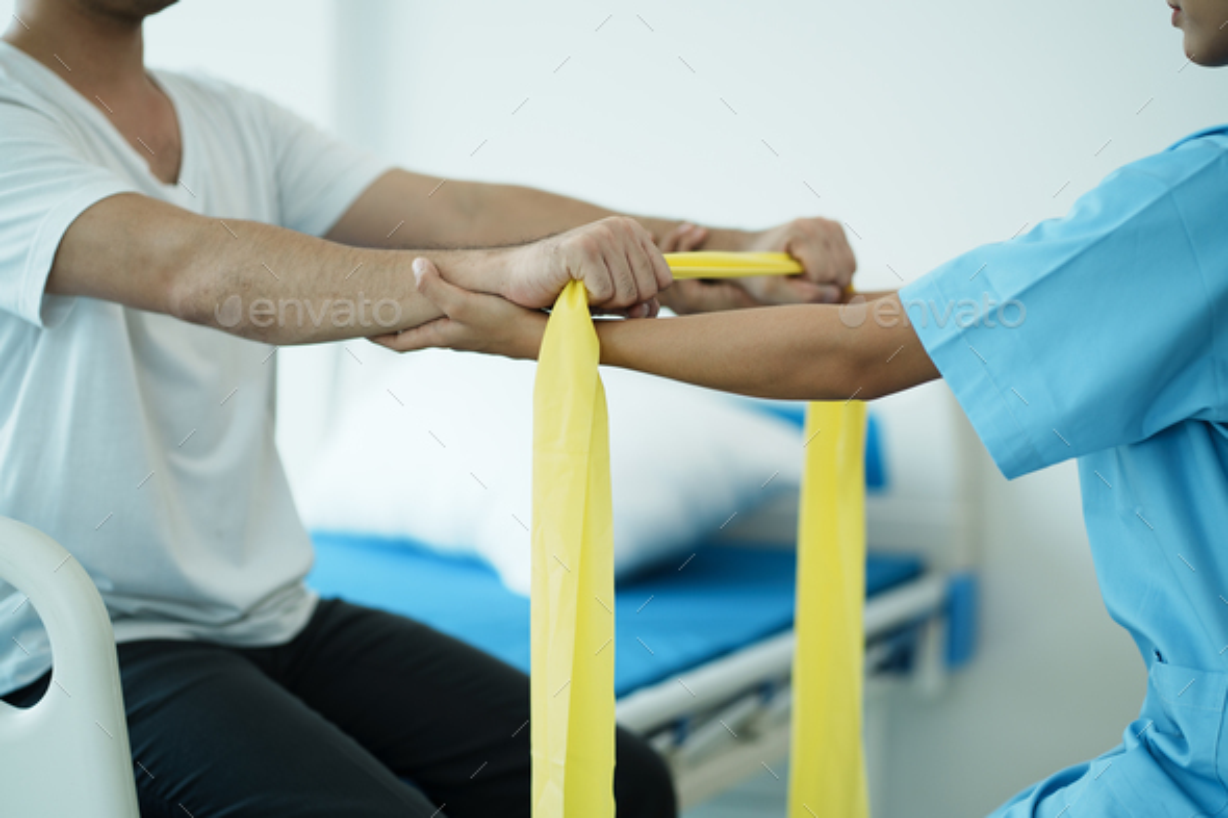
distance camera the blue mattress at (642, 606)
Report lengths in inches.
69.1 in
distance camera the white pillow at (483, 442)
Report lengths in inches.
75.1 in
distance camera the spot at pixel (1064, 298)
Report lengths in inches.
39.9 in
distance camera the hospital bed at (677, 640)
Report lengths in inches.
63.7 in
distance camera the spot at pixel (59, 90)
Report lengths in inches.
48.0 in
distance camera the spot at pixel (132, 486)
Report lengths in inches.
47.2 in
